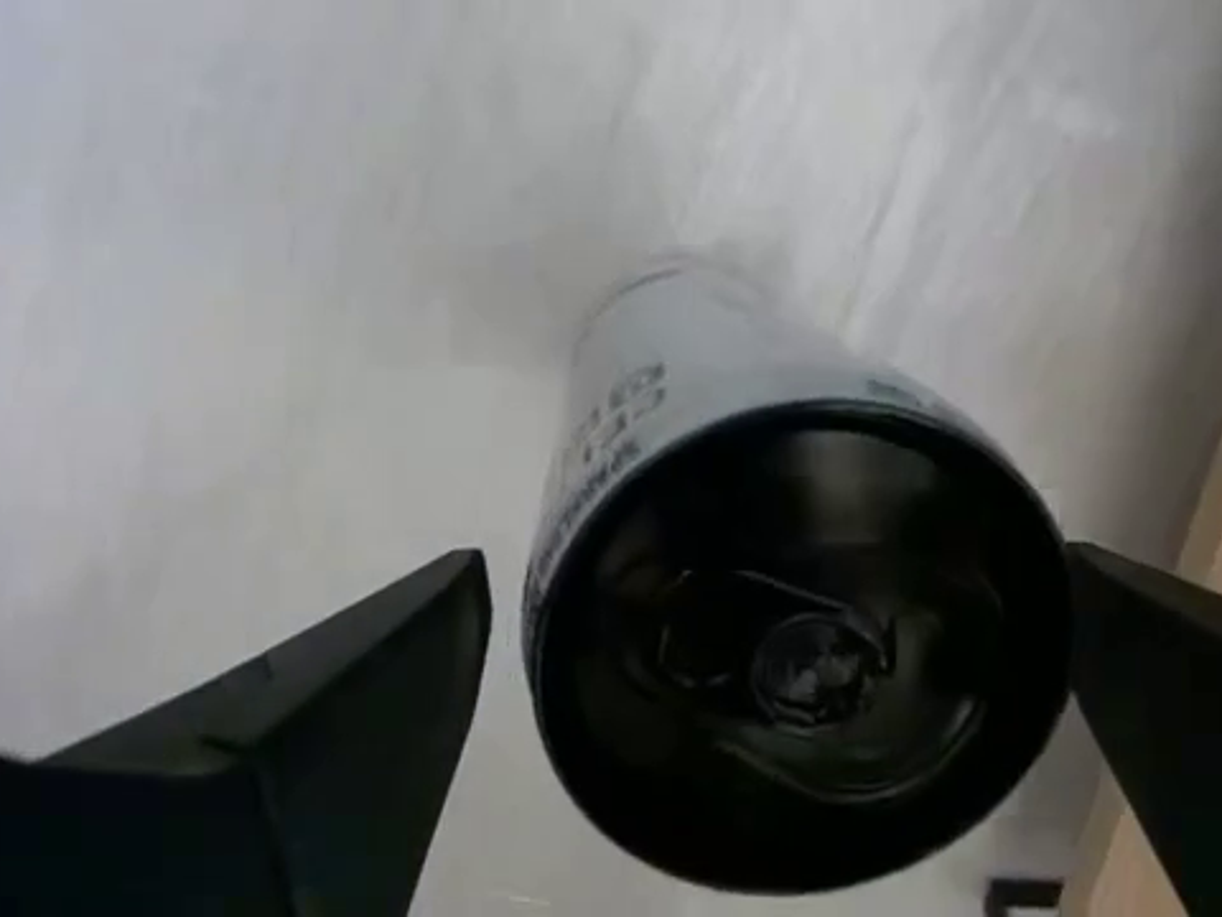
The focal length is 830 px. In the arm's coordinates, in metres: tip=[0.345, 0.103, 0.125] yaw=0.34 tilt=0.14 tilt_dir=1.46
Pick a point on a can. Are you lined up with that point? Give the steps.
Can: at (798, 607)
Going straight down, the gripper lands at: (766, 598)
Error right in the image ~ 0.000 m
Error up in the image ~ 0.008 m
Image right, in the arm's axes = (cos(yaw), sin(yaw)) = (cos(0.34), sin(0.34)) = (0.943, 0.333)
Image up, in the arm's axes = (-sin(yaw), cos(yaw)) = (-0.333, 0.943)
Move = error right * image right + error up * image up = 0.000 * (0.943, 0.333) + 0.008 * (-0.333, 0.943) = (-0.003, 0.008) m
New position = tip + move = (0.345, 0.103) + (-0.003, 0.008) = (0.342, 0.111) m
Length of the move = sqrt((-0.003)**2 + 0.008**2) = 0.009 m
Lined up (within 0.02 m)? 0.009 < 0.02, so yes
